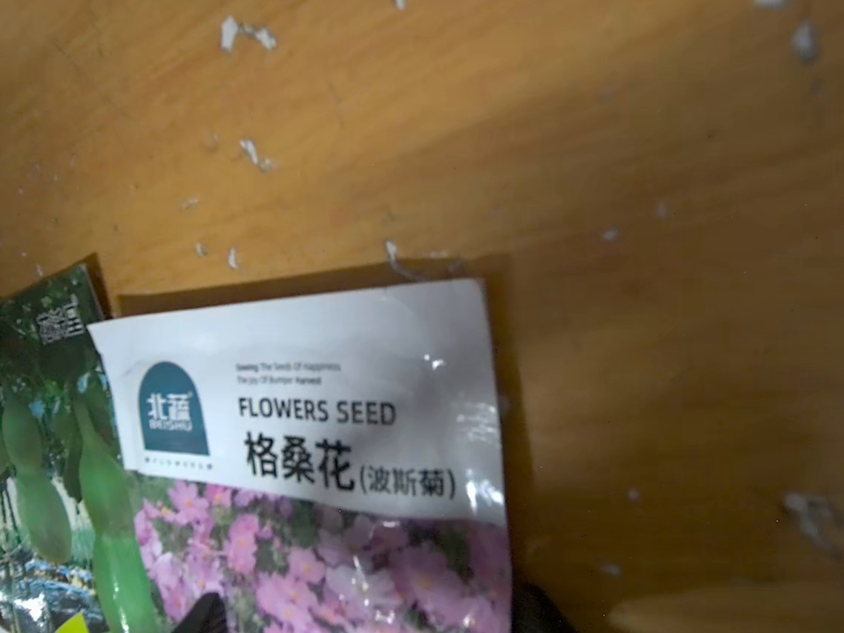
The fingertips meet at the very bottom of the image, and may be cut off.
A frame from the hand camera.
the magenta-flower packet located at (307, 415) fingertip range - 4 centimetres
